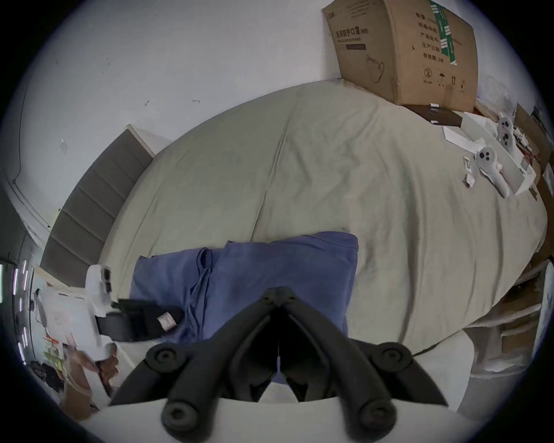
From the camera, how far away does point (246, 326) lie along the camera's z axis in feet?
0.211

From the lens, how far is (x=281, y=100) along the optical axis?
62.0 cm

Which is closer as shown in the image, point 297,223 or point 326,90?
point 297,223

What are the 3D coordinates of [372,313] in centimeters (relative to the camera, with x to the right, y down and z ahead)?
(10.5, 10.1, 14.2)

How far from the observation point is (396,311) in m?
0.132

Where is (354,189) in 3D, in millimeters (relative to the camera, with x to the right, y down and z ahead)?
(123, -52, 237)

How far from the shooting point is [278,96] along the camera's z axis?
2.244 feet

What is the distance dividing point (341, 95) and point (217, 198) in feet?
1.963

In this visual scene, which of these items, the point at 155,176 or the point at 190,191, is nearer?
the point at 190,191

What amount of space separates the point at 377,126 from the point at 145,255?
2.230 ft

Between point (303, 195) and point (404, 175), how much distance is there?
18.4 cm

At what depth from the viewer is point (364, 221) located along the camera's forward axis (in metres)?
0.203

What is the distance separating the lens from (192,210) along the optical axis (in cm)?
34.8

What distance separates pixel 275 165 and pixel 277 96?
2.152 ft

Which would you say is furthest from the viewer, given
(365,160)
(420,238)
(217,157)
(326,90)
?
(326,90)

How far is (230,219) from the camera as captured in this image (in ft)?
0.944

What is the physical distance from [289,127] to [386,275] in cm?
42.8

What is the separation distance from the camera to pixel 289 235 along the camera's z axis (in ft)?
0.759

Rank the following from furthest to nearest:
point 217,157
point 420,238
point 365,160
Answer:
point 217,157 > point 365,160 > point 420,238

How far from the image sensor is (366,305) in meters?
0.150

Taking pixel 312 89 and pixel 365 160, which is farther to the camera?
pixel 312 89

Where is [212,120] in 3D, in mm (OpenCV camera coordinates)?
(-394, -621, 833)

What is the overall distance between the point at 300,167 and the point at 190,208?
267 millimetres
